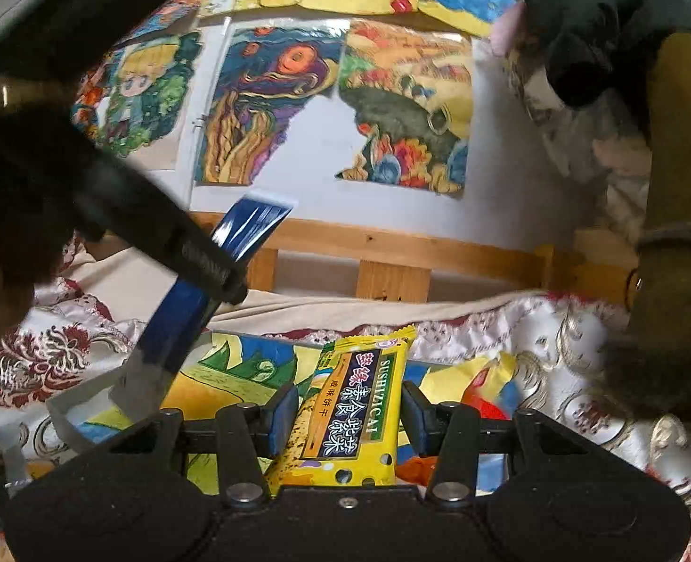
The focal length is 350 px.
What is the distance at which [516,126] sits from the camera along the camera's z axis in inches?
23.04

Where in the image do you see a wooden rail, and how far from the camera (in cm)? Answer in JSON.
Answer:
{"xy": [392, 248], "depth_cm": 56.6}

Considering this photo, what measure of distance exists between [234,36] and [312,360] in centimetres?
70.1

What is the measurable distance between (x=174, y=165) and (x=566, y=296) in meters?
0.74

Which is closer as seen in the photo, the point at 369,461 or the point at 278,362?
the point at 369,461

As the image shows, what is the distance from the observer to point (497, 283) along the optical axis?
0.56 metres

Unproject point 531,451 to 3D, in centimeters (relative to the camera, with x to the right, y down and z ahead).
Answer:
(4.2, 3.7, 6.4)

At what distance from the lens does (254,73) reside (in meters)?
0.62

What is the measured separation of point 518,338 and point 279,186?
1.593 ft

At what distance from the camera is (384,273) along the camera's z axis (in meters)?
0.57

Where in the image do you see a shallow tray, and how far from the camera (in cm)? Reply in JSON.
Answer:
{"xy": [80, 399], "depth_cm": 24.1}

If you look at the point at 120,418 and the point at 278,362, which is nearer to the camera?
the point at 120,418

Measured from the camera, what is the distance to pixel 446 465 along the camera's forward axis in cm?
6.3

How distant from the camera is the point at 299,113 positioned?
0.62 metres

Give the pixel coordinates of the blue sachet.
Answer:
(180, 318)

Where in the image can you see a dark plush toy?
[581, 28]

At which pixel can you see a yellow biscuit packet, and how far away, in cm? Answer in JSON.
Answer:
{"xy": [359, 405], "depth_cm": 12.7}

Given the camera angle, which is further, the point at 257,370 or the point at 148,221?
the point at 257,370

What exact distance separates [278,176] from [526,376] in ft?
1.76

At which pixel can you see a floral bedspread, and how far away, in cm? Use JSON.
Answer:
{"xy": [557, 338], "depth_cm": 30.5}

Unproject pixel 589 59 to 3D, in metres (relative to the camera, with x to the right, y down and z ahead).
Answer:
(0.228, -0.216, 0.223)

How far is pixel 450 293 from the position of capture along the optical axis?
0.57m

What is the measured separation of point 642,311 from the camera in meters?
0.19
